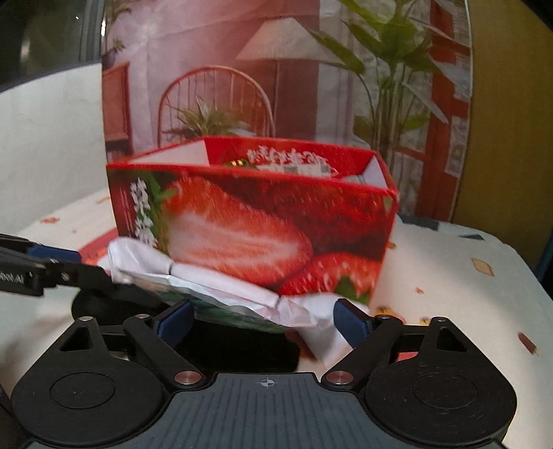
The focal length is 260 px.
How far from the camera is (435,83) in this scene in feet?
1.399

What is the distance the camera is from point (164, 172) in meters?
0.228

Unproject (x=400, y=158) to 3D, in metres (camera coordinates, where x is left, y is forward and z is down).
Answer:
(-0.330, 0.549, -0.204)

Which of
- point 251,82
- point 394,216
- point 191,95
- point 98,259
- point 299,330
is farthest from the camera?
point 191,95

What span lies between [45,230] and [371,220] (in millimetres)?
564

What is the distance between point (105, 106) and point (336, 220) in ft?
3.477

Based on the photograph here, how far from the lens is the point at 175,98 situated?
691 millimetres

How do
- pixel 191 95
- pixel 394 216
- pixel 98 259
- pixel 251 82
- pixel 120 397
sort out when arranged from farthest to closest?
pixel 191 95 → pixel 251 82 → pixel 98 259 → pixel 394 216 → pixel 120 397

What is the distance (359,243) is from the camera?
0.635ft

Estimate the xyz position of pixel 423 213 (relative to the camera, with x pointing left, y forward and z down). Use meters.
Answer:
(-0.410, 0.578, -0.071)

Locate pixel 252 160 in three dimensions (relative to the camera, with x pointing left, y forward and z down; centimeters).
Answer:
(2.2, 42.9, -13.8)

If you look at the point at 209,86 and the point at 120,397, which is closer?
the point at 120,397

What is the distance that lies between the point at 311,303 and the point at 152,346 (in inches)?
6.33

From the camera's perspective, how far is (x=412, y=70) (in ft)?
1.428

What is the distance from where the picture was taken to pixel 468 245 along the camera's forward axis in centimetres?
36.9

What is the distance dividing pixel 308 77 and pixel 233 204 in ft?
1.695

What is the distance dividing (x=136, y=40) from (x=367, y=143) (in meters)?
0.857

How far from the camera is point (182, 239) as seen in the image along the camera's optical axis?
10.13 inches

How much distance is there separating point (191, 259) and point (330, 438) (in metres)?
0.244

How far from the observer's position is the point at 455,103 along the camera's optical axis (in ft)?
1.394

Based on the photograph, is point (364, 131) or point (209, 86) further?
point (209, 86)

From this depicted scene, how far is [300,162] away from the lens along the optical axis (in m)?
0.400

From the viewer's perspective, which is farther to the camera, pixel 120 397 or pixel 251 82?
pixel 251 82
